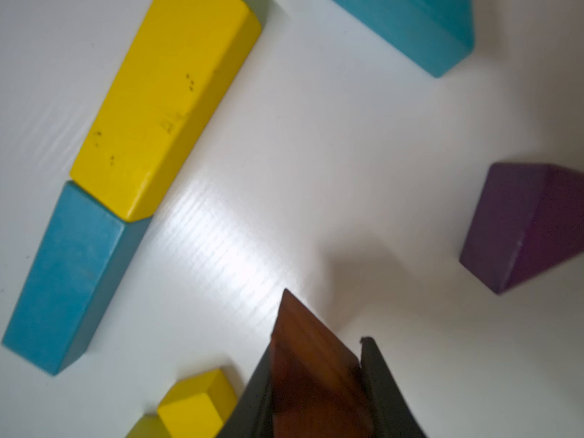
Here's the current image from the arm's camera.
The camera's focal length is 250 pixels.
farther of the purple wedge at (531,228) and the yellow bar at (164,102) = yellow bar
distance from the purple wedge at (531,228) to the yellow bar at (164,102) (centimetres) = 13.1
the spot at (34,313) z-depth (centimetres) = 12.2
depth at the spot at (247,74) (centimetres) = 9.8
